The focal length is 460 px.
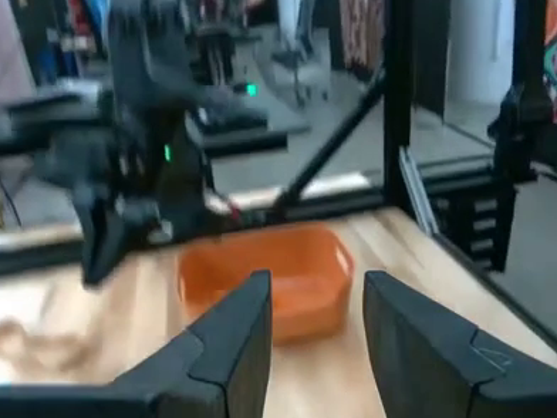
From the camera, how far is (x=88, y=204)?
0.397 metres

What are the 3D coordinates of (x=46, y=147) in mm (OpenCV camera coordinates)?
(-530, -141, 1043)

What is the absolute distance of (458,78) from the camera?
12.992 ft

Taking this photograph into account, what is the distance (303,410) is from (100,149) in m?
0.303

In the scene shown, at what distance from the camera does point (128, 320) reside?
59.4 centimetres

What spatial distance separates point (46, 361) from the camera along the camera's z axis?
0.532m

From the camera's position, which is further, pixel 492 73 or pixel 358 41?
pixel 358 41

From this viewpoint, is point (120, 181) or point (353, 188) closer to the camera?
point (120, 181)

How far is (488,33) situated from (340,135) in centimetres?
357.4

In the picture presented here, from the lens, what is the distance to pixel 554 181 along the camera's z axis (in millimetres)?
2881

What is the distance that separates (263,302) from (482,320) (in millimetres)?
521

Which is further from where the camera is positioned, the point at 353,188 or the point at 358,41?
the point at 358,41

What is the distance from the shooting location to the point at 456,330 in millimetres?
74

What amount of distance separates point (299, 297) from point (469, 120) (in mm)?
3541

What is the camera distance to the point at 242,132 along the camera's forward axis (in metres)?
1.110

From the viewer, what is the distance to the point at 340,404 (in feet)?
1.463

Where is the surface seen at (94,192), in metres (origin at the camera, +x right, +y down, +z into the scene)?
(-0.160, -0.014, 0.399)

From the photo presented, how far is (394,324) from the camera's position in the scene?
0.083m

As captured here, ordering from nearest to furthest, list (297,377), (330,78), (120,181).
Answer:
(120,181) < (297,377) < (330,78)

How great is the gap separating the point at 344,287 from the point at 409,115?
0.373 m

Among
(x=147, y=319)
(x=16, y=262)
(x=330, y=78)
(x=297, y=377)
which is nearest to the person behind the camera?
(x=297, y=377)

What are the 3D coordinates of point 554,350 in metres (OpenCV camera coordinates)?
(0.291, 0.149, 0.482)
